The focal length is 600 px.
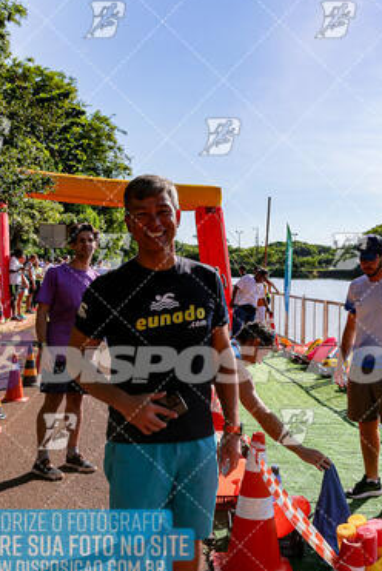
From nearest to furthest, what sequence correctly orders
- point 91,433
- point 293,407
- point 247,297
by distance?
point 91,433, point 293,407, point 247,297

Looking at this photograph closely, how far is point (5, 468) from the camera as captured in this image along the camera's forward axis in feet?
17.8

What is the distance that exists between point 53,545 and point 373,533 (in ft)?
7.60

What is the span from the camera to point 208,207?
10507mm

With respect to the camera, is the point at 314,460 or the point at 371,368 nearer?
the point at 314,460

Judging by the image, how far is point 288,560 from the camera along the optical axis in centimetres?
370

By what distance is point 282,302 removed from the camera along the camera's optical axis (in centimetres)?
1829

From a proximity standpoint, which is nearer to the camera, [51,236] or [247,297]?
[247,297]

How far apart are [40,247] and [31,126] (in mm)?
24506

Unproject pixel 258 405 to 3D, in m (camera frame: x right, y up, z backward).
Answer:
(0.30, -0.53, -2.65)

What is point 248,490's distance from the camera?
144 inches

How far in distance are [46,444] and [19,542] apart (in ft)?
4.17

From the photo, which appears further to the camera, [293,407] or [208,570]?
[293,407]

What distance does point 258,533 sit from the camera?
3509 millimetres

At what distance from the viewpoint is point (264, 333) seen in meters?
8.63

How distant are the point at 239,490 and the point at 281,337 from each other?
11.8 metres

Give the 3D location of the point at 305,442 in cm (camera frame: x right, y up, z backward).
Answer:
(126, -172, -649)

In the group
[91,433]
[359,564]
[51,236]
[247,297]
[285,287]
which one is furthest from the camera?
[51,236]

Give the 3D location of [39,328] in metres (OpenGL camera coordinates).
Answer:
(-1.28, -0.36, -5.10)

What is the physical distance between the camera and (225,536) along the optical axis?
161 inches

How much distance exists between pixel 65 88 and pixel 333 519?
38187 millimetres

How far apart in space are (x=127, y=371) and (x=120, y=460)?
35 cm

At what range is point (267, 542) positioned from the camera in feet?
11.5
